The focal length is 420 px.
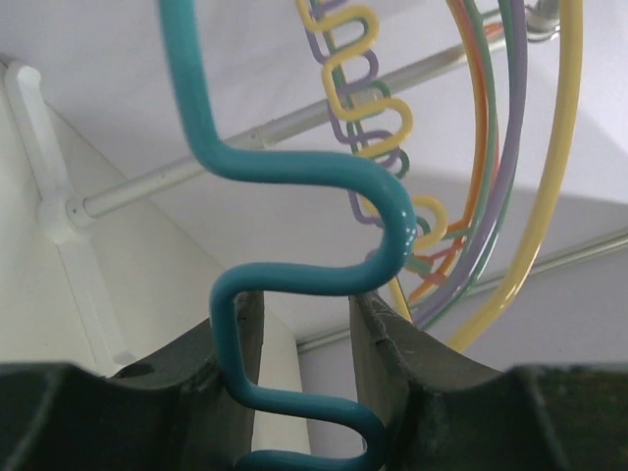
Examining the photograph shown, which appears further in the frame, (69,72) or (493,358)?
(493,358)

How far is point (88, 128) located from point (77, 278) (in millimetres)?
220

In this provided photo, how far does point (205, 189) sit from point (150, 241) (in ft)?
0.386

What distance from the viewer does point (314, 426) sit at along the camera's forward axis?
37.73 inches

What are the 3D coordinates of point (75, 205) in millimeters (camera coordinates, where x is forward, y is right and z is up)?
(455, -260, 33)

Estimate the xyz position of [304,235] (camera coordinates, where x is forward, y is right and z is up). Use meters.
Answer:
(0.793, -0.018, -0.001)

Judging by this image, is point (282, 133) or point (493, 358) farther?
point (493, 358)

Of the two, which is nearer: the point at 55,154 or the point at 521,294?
the point at 55,154

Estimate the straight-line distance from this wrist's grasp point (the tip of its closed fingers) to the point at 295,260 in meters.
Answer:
0.696

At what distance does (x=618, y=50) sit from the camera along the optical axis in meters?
0.589

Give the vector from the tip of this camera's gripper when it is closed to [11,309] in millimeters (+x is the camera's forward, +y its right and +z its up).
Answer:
(230, -274, -49)

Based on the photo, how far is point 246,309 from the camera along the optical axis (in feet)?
0.366

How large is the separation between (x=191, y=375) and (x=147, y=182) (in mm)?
412

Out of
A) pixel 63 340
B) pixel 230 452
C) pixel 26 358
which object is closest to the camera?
pixel 230 452

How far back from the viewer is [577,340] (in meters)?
0.865

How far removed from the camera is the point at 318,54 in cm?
51.4

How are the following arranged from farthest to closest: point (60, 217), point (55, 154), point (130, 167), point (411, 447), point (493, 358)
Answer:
point (493, 358) → point (130, 167) → point (55, 154) → point (60, 217) → point (411, 447)

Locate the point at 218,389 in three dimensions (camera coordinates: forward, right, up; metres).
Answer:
(0.075, -0.017, -0.027)

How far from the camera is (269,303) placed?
95.2cm

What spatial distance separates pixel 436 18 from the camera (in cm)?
51.5

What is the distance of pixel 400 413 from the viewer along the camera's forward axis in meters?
0.067

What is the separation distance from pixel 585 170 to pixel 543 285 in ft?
0.968

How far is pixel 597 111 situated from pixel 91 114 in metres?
0.750

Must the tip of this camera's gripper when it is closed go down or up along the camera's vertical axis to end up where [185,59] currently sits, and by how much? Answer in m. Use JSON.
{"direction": "up", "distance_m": 0.049}

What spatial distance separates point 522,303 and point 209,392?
3.319 feet

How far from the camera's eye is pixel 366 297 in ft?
0.397

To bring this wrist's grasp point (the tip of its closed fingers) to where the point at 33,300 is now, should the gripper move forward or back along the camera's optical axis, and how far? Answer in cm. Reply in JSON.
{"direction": "forward", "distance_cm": 25.5}
